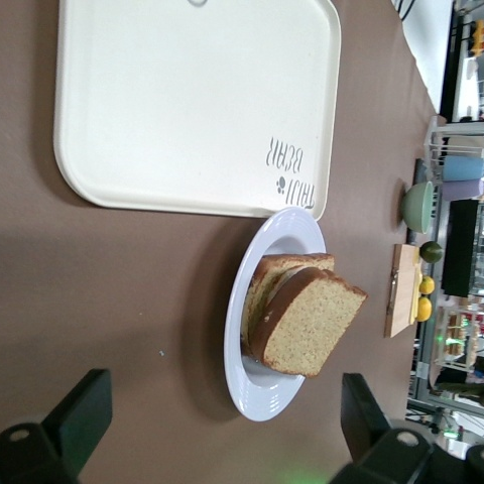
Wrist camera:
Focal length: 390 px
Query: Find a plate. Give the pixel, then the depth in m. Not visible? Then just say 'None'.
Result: [246, 388], 0.362 m
